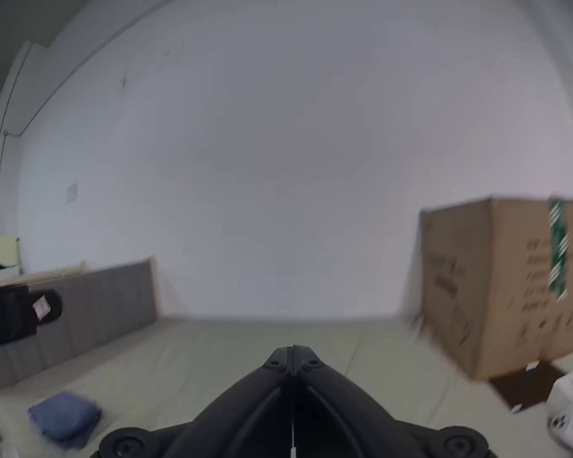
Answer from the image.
Measured from the camera, pixel <422, 374> is 53.5cm away.
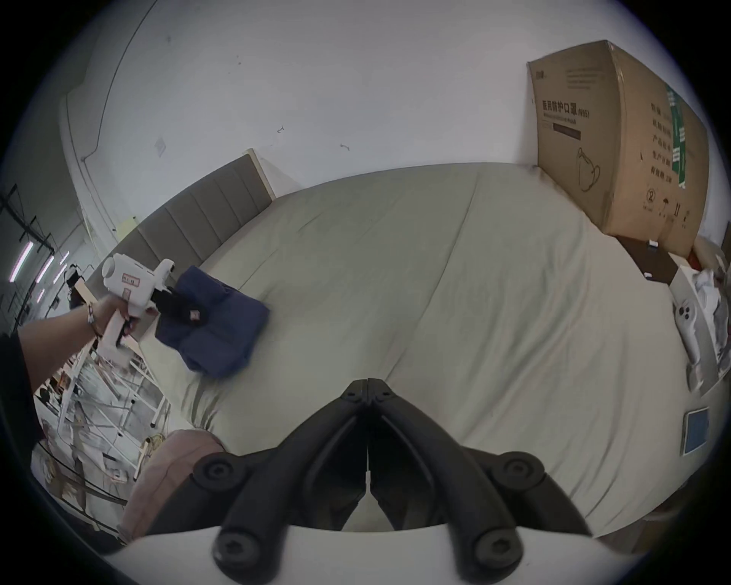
Measured from the camera, pixel <463, 136> is 72.9cm away.
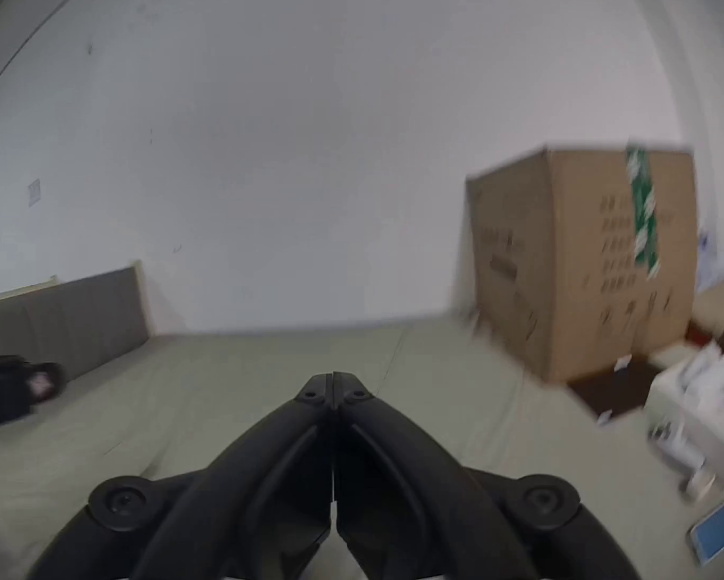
Measured from the camera, pixel <120, 314> is 104.8cm away.
